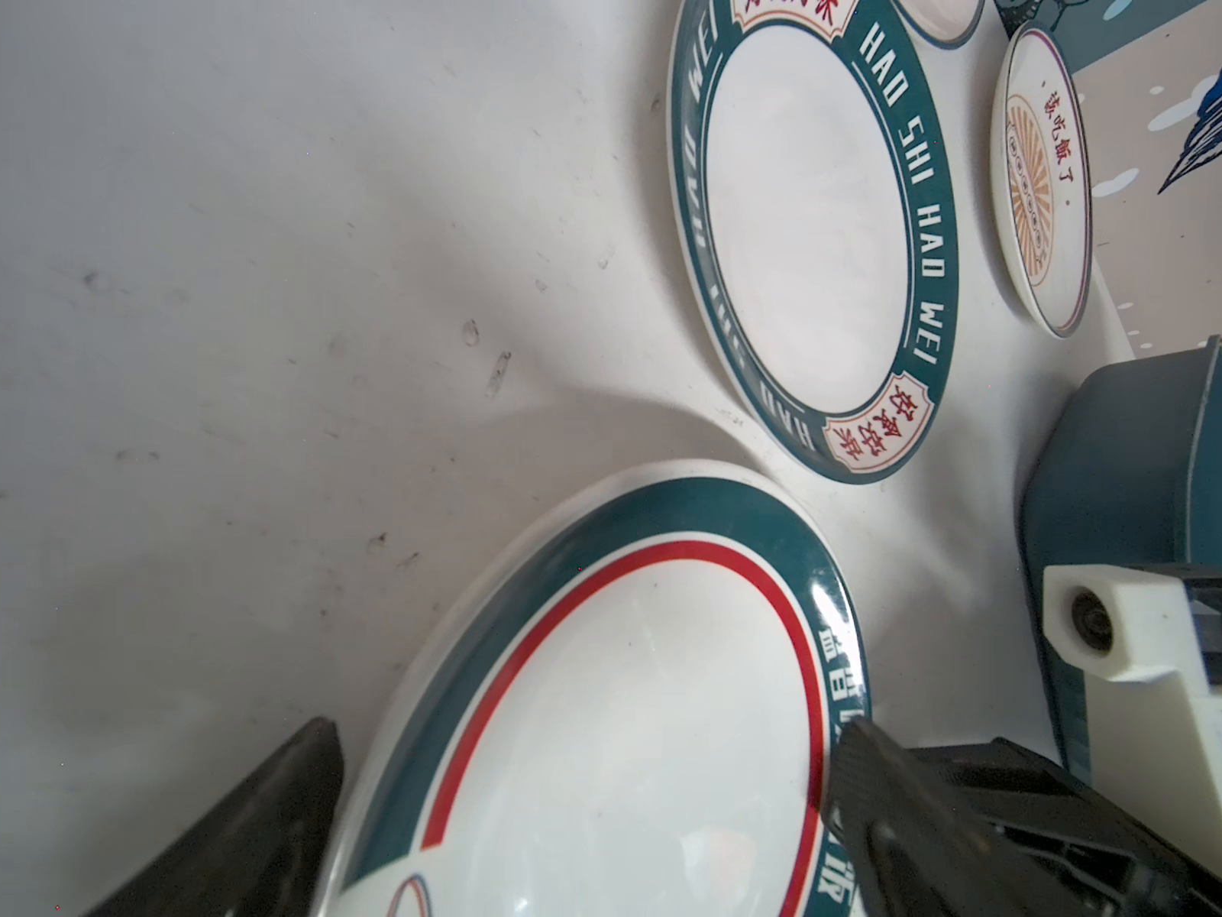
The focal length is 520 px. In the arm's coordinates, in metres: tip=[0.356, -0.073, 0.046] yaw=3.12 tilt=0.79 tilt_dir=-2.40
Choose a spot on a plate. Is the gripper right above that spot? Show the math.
Plate: pixel (625, 701)
Where the gripper would land: (514, 699)
Offset right in the picture: about 0.031 m
Offset up in the picture: about -0.008 m
Picture right, in the arm's axes = (cos(yaw), sin(yaw)) = (cos(3.12), sin(3.12)) = (-1.000, 0.022)
Picture up, in the arm's axes = (-sin(yaw), cos(yaw)) = (-0.022, -1.000)
Move = offset right * picture right + offset up * picture up = 0.031 * (-1.000, 0.022) + (-0.008) * (-0.022, -1.000) = (-0.031, 0.009) m
Target = tip + move = (0.356, -0.073) + (-0.031, 0.009) = (0.325, -0.064) m
Distance to move = sqrt((-0.031)^2 + 0.009^2) = 0.032 m
Lined up (within 0.02 m)? 0.032 >= 0.02, so no
